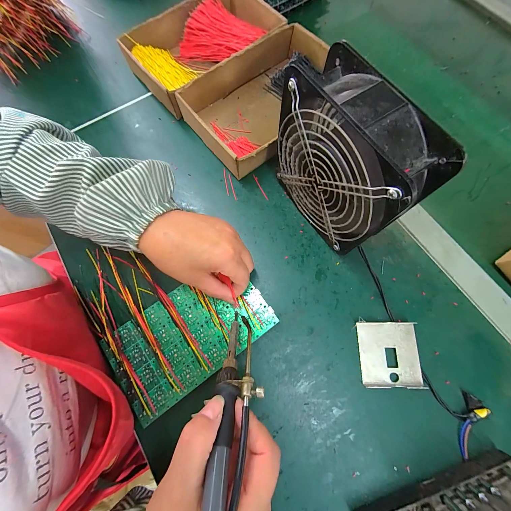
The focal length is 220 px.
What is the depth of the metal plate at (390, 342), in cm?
25.3
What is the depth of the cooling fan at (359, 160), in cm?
23.6
